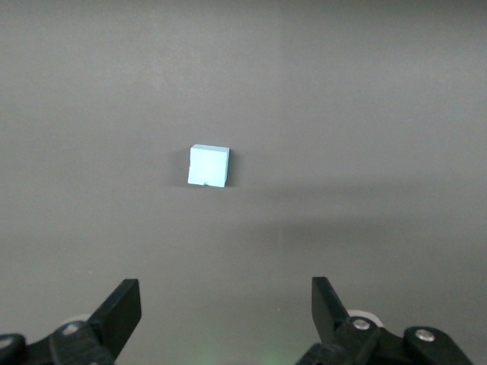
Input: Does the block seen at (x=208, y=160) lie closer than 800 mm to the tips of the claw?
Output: Yes
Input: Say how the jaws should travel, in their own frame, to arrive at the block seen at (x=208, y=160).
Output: Left by 50 mm, up by 76 mm and forward by 319 mm
